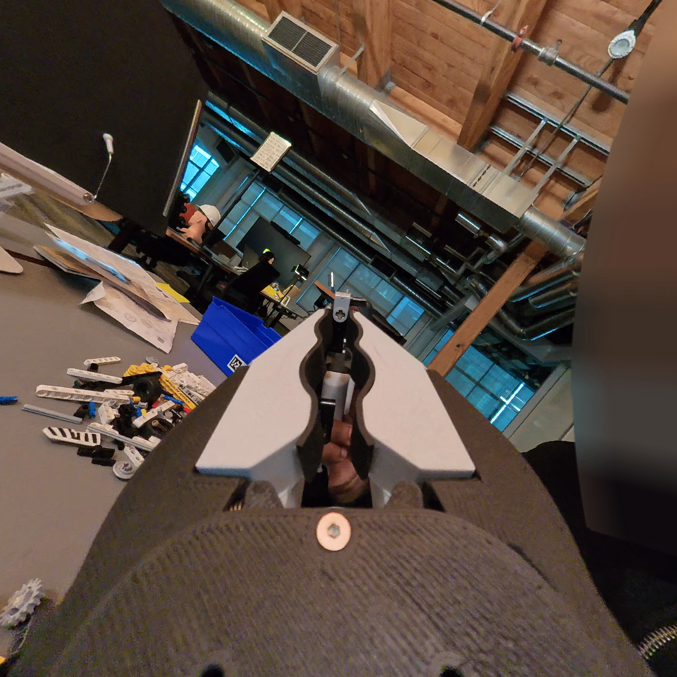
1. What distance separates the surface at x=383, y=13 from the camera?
The camera's distance to the surface at x=383, y=13 comes out to 97.7 inches.
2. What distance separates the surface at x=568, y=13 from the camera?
The camera's distance to the surface at x=568, y=13 comes out to 72.7 inches.
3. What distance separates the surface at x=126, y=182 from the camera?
The camera's distance to the surface at x=126, y=182 comes out to 16.3 inches.
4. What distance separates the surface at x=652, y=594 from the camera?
The camera's distance to the surface at x=652, y=594 comes out to 7.2 inches.
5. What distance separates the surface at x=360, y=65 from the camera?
The camera's distance to the surface at x=360, y=65 comes out to 112.3 inches.
